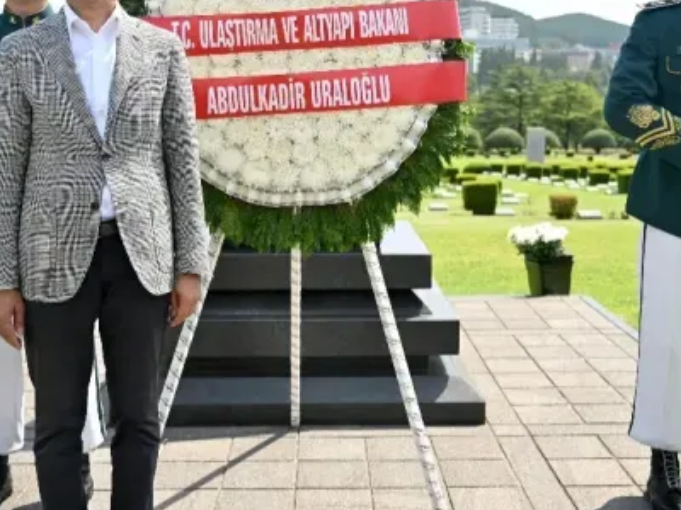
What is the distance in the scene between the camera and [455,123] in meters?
3.86

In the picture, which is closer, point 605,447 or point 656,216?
point 656,216

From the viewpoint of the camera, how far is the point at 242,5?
12.0ft

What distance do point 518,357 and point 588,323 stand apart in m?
1.30

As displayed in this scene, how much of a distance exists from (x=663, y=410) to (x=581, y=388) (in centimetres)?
180

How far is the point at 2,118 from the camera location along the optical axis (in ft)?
9.65

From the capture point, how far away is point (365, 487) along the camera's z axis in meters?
4.18

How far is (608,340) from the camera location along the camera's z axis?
692cm

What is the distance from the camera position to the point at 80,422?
10.3 feet

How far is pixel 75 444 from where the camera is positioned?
3.15 m

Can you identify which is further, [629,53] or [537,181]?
[537,181]

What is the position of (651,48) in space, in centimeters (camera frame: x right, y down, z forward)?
(126, -84, 376)

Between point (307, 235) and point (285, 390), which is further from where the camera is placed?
point (285, 390)

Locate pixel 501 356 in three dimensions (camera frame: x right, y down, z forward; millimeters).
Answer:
(1103, 690, 6490)

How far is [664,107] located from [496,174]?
32.3 m

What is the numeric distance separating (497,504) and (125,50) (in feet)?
7.87

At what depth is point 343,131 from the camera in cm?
371

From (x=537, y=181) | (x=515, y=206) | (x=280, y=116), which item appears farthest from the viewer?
(x=537, y=181)

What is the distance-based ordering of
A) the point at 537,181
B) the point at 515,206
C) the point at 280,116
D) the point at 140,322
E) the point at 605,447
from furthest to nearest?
1. the point at 537,181
2. the point at 515,206
3. the point at 605,447
4. the point at 280,116
5. the point at 140,322

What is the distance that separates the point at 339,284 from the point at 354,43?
6.84 ft

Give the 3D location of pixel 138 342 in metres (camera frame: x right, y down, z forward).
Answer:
(-0.65, 0.28, 3.08)

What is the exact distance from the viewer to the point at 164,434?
16.1ft

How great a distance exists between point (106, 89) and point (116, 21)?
246 mm
